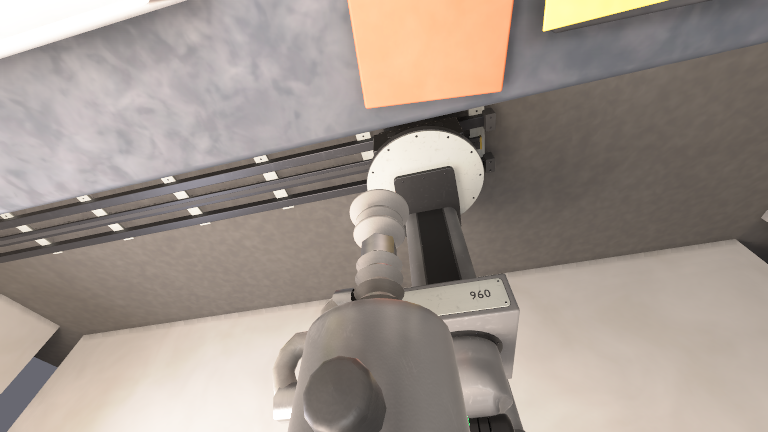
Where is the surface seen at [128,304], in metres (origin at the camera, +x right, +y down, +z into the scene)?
(-1.737, 0.602, 2.020)

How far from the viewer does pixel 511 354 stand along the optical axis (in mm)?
590

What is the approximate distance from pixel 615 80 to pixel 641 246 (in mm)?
1093

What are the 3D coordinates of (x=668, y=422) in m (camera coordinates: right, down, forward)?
(1.128, 0.819, 1.178)

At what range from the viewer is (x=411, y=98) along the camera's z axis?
0.323 m

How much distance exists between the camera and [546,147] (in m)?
1.292

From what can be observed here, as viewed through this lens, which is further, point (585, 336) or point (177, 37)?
point (585, 336)

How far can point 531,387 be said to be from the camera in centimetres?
136.9

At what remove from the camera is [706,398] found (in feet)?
3.954

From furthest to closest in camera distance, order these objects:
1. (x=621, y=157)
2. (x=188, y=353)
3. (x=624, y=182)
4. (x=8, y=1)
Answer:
(x=188, y=353)
(x=624, y=182)
(x=621, y=157)
(x=8, y=1)

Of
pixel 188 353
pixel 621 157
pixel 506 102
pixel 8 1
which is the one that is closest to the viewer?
pixel 8 1

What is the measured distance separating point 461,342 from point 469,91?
41.1cm

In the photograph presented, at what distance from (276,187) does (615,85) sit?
1.444 meters

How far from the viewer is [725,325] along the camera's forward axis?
1378 mm

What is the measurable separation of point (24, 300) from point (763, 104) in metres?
4.103

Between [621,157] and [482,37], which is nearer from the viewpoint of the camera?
[482,37]

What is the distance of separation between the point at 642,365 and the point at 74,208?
8.999 feet

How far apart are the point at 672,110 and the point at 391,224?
163.9 cm

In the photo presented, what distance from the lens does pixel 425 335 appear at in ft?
0.218

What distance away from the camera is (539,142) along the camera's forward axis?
127.6 centimetres

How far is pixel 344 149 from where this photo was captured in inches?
48.89

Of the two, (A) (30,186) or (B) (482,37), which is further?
(A) (30,186)

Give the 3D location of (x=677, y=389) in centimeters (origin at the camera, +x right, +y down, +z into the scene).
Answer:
(123.1, 72.8, 124.7)
